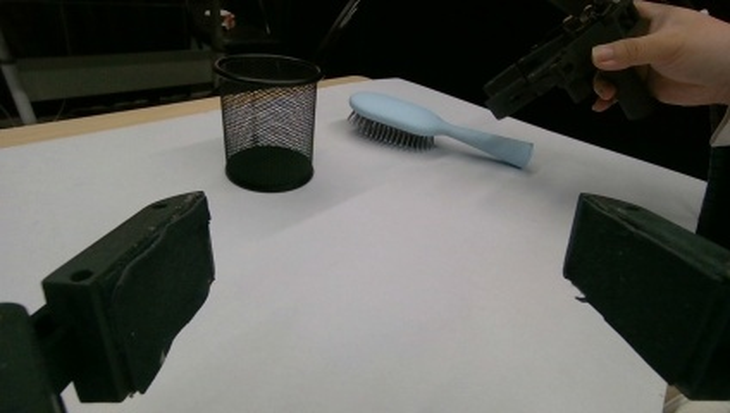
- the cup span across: 7.5 centimeters
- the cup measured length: 12.6 centimeters
